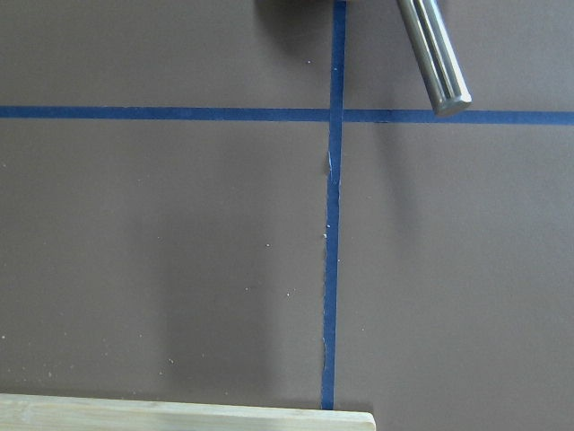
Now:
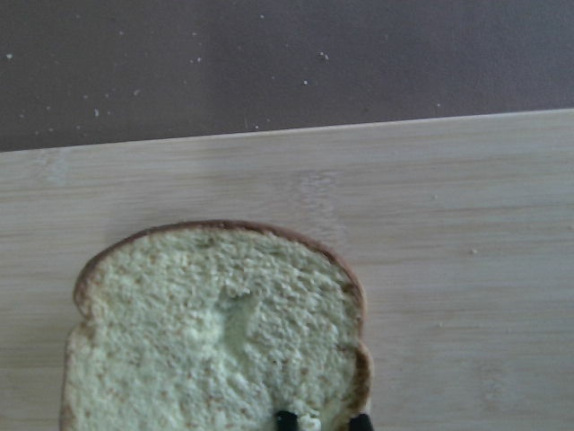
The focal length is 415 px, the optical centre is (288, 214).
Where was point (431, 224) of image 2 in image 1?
out of view
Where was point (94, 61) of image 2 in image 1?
[50, 345]
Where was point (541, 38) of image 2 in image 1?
[281, 365]
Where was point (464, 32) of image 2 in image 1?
[242, 357]
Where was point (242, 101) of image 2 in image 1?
[126, 377]
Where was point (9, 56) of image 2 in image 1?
[4, 335]
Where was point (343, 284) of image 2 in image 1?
out of view
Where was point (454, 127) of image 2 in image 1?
[223, 418]
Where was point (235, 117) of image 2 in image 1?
[122, 385]
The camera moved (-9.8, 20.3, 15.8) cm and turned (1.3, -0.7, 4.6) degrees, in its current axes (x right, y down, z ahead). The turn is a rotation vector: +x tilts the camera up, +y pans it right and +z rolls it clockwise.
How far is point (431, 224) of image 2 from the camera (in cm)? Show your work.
Same point in image 1: out of view, so can't triangulate
Depth ≈ 16.2 cm
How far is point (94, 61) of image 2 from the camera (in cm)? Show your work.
Same point in image 1: (50, 345)
Lens distortion: small
Corrected for the turn = (50, 345) rotated by (-1.3, 0.7, -4.6) degrees = (66, 373)
Disparity in y = 373 − 61 = 312 px
Pixels from centre = 373 − 214 = 159 px
Depth = (focal length × move down − pixels from centre × move ahead) ÷ disparity = (415 × 20.3 − 159 × 15.8) ÷ 312 = (8424.5 − 2512.2) ÷ 312 = 5912.3 ÷ 312 = 18.9 cm
